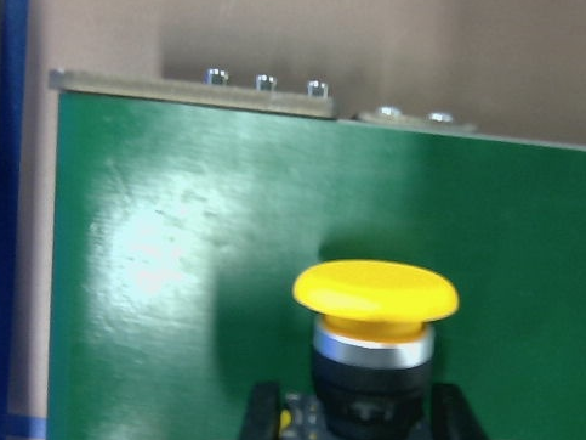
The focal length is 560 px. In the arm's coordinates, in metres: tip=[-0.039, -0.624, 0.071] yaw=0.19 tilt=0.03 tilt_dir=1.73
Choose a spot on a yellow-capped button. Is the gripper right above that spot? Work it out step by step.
Yellow-capped button: at (369, 300)
Spot straight below the gripper: (363, 414)
Error right in the picture: about -0.001 m
Error up in the picture: about 0.039 m
Picture right, in the arm's axes = (cos(yaw), sin(yaw)) = (cos(0.19), sin(0.19)) = (0.982, 0.189)
Picture up, in the arm's axes = (-sin(yaw), cos(yaw)) = (-0.189, 0.982)
Move = error right * picture right + error up * picture up = -0.001 * (0.982, 0.189) + 0.039 * (-0.189, 0.982) = (-0.008, 0.038) m
Goal = tip + move = (-0.039, -0.624) + (-0.008, 0.038) = (-0.047, -0.586) m
Distance to move = sqrt((-0.008)^2 + 0.038^2) = 0.039 m
Lined up (within 0.02 m)? 0.039 >= 0.02, so no
